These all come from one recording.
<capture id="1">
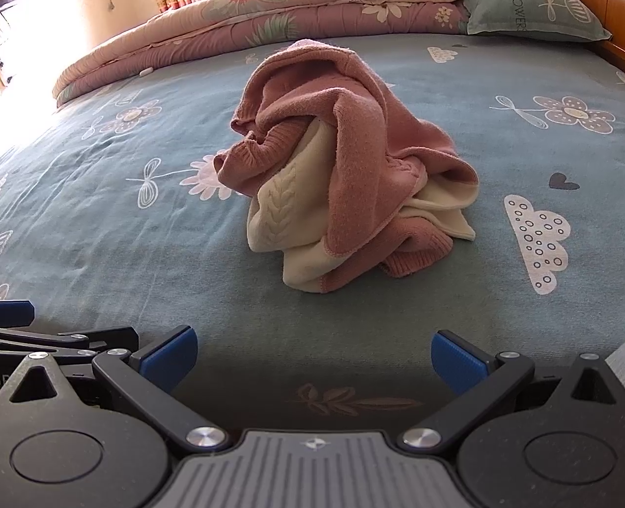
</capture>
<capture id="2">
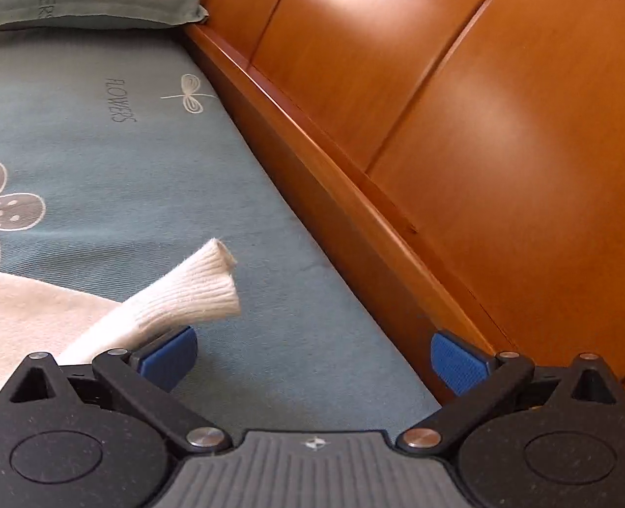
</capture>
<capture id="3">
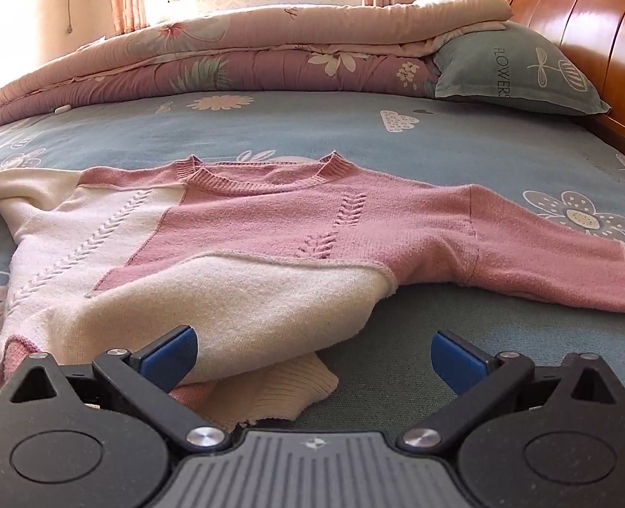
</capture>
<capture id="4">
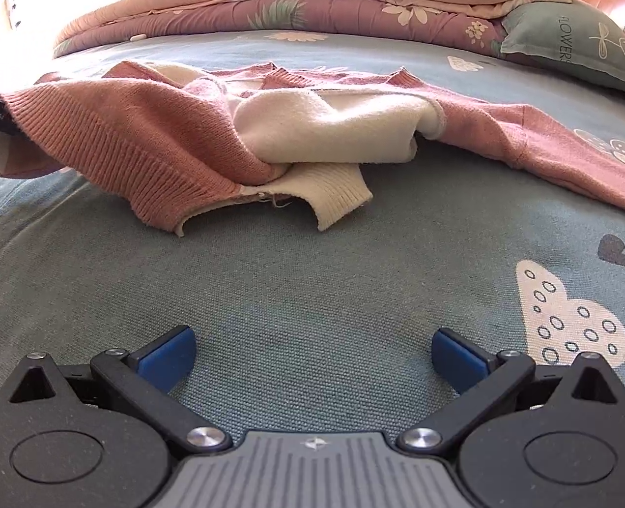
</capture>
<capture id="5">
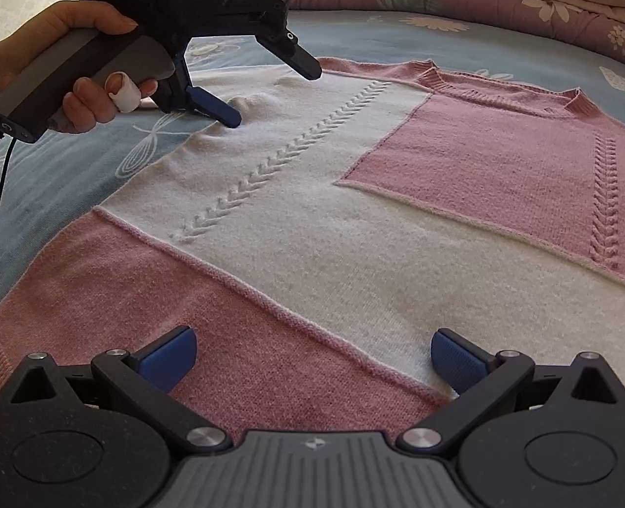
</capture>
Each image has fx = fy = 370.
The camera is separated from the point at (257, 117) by 32.3cm.
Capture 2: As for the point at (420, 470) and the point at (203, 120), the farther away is the point at (203, 120).
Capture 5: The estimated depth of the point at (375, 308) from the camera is 16.3cm.
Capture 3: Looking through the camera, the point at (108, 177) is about 41.6cm away.
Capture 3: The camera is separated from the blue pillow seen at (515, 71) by 63.4cm.
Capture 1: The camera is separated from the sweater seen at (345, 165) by 24.6cm.
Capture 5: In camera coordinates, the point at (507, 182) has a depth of 21.6cm.
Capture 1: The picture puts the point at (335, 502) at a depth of 4.4cm.
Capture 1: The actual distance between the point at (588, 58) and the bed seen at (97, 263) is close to 117.5cm.
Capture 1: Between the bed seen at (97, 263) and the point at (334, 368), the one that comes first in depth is the point at (334, 368).
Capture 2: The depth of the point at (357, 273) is 30.9cm.
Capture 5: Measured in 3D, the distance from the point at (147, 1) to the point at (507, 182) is 26.4cm.
